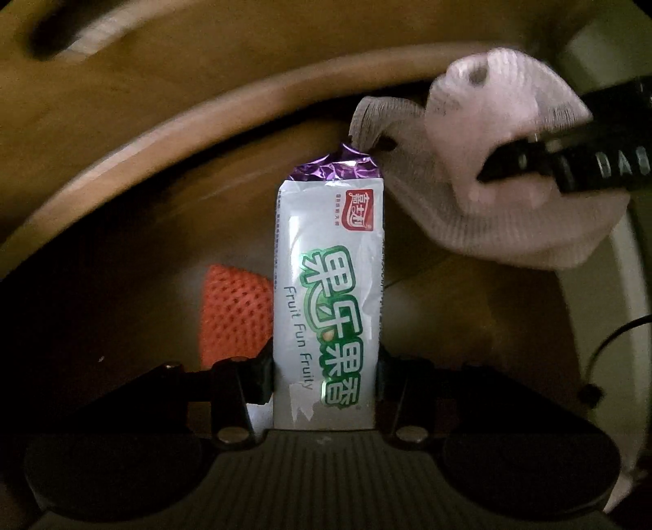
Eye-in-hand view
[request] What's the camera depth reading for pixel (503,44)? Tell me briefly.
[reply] I'd estimate 15.3 centimetres.
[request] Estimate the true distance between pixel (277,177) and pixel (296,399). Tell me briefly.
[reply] Best guess: 18.2 centimetres.
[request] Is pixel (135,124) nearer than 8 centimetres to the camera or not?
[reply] no
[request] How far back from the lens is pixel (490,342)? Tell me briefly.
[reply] Depth: 24.8 centimetres.
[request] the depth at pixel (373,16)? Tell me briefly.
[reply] 10.9 centimetres, roughly.
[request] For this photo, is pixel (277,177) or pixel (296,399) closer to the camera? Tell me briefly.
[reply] Should be pixel (296,399).
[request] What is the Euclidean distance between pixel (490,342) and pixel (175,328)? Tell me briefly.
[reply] approx 27.7 centimetres
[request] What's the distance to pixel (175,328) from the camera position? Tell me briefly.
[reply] Somewhere near 22.5 centimetres.
